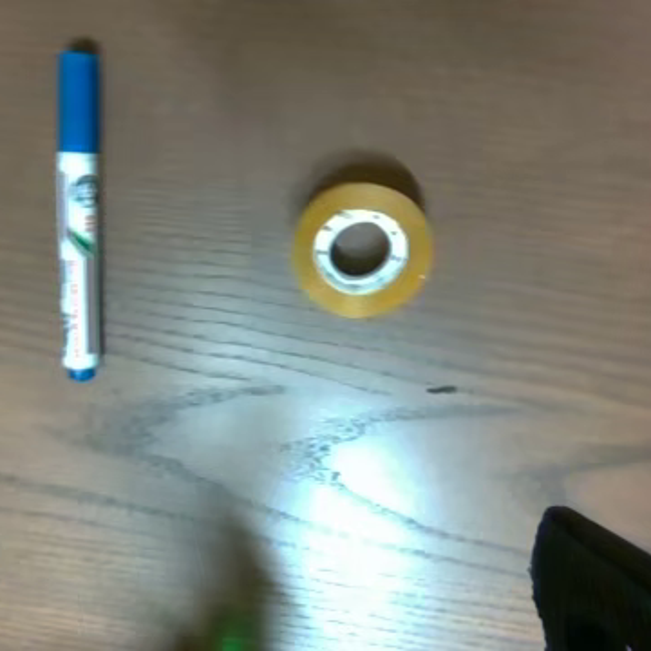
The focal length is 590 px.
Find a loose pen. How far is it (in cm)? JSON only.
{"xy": [78, 214], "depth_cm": 24.7}
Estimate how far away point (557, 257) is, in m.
0.248
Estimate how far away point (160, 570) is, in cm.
31.2
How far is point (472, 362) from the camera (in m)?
0.264
